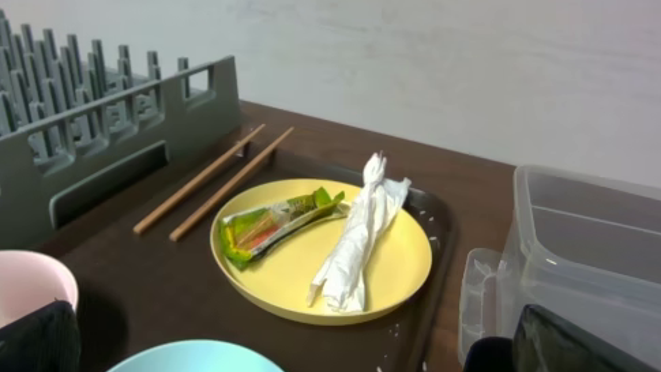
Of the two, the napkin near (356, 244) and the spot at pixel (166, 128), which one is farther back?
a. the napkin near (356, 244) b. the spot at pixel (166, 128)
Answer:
b
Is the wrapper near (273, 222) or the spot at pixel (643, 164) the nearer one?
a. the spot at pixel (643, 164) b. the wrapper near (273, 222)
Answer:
b
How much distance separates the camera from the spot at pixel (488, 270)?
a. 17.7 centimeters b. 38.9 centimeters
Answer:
b
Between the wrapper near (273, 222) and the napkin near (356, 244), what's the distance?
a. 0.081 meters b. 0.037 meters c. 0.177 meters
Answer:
a
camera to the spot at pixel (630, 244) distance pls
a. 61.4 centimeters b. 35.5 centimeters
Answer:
b
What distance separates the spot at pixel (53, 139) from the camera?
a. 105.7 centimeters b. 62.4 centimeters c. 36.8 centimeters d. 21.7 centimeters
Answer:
c
